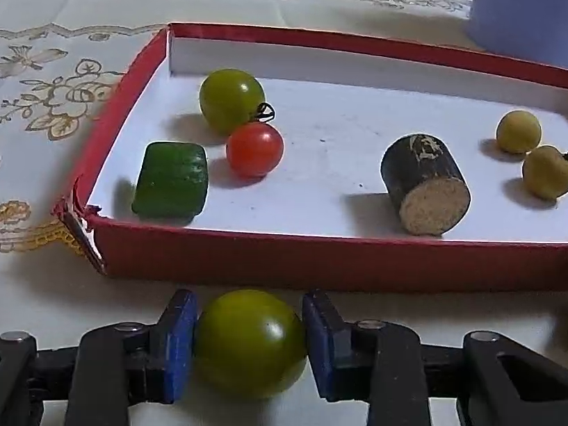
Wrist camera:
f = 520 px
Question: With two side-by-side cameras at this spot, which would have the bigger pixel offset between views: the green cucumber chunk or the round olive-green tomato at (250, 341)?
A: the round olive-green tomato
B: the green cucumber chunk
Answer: A

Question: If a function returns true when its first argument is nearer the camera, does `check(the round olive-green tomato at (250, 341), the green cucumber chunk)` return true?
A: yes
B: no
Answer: A

